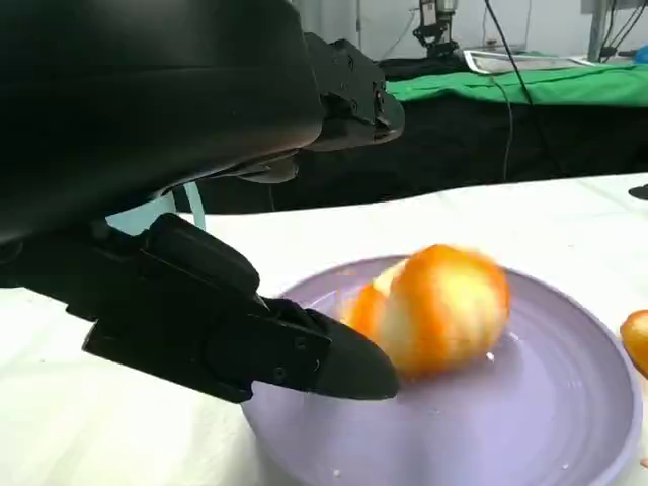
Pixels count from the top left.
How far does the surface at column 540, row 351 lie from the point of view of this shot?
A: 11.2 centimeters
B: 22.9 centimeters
B

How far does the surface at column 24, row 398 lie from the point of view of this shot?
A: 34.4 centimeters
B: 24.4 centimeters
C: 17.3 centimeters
B

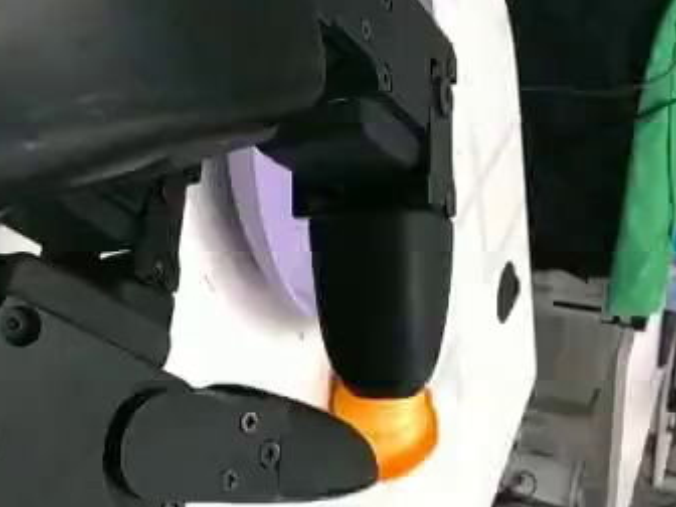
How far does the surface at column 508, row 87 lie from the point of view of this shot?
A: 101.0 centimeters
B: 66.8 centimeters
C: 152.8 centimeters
B

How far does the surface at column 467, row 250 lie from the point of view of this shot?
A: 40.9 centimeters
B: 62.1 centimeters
B

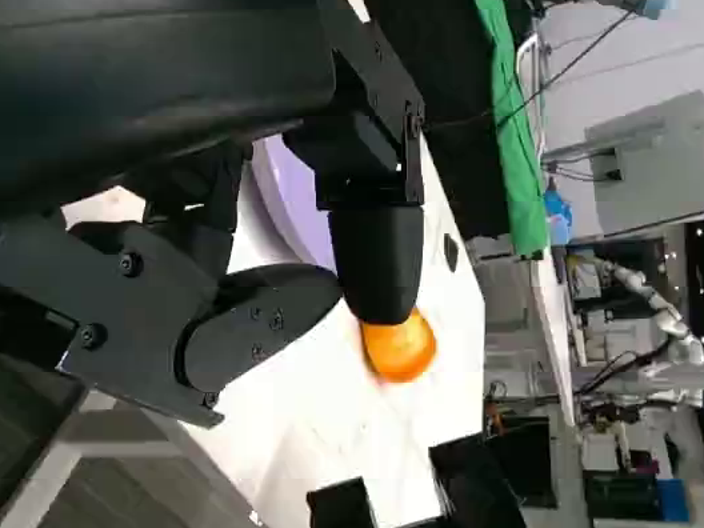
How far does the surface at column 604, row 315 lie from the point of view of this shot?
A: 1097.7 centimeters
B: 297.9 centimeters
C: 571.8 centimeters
B

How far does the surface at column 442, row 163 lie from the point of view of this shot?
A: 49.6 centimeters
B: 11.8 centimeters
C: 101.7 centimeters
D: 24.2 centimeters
C

